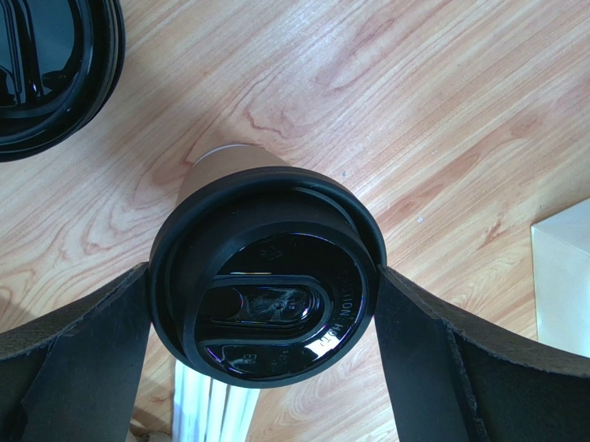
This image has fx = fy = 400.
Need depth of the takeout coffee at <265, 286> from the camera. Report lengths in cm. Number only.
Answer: 12.9
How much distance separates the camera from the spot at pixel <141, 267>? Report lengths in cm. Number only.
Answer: 13.3
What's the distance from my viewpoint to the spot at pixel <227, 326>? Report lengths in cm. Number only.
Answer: 13.1
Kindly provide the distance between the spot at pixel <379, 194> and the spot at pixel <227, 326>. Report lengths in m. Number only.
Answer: 0.148
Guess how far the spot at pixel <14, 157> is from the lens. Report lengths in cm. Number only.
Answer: 13.4
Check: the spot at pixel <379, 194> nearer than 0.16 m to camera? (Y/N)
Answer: N.
